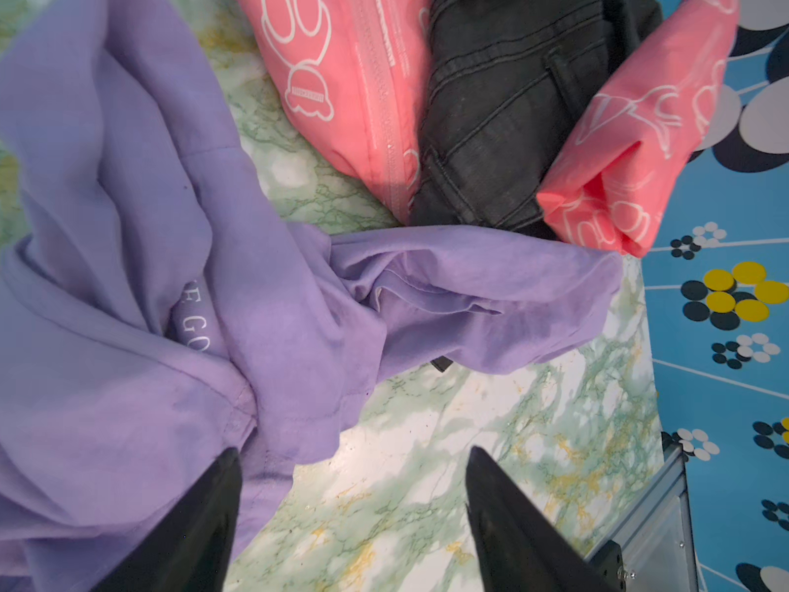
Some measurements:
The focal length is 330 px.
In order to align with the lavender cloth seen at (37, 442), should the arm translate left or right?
left
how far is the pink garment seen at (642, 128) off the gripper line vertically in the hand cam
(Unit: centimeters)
up by 7.4 cm
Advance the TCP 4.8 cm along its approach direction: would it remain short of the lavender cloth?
no
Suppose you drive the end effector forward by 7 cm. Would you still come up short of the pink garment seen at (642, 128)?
yes
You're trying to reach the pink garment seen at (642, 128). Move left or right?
right
